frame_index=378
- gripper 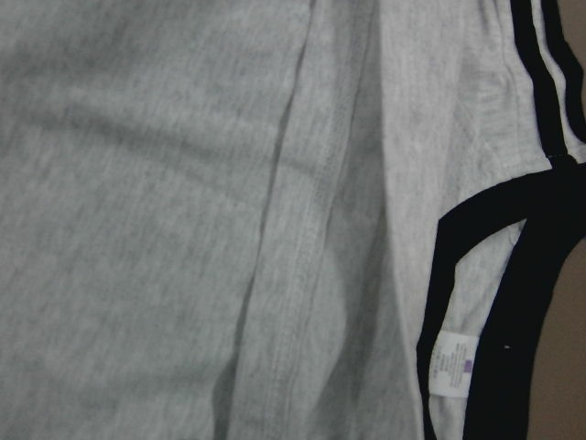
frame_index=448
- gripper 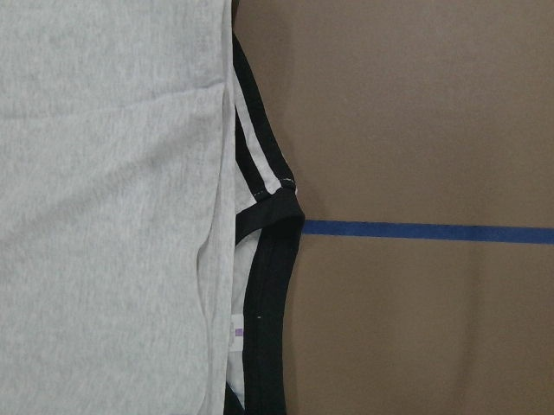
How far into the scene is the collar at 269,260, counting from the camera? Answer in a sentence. Relative to the camera, the collar at 269,260 sits at a depth of 277 mm.
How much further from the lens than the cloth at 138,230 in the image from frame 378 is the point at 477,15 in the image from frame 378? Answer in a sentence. Relative to the camera, the point at 477,15 in the image from frame 378 is deeper than the cloth at 138,230 in the image from frame 378 by 37 mm.
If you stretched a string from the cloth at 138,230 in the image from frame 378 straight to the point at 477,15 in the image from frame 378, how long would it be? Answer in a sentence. The Euclidean distance from the cloth at 138,230 in the image from frame 378 to the point at 477,15 in the image from frame 378 measures 161 mm.
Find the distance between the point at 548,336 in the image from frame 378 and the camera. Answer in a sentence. The distance between the lens and the point at 548,336 in the image from frame 378 is 189 mm.
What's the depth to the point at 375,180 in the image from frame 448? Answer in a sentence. Along the camera's viewing axis, the point at 375,180 in the image from frame 448 is 268 mm out.
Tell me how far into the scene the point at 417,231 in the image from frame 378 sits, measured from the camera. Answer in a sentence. The scene depth at the point at 417,231 in the image from frame 378 is 163 mm.
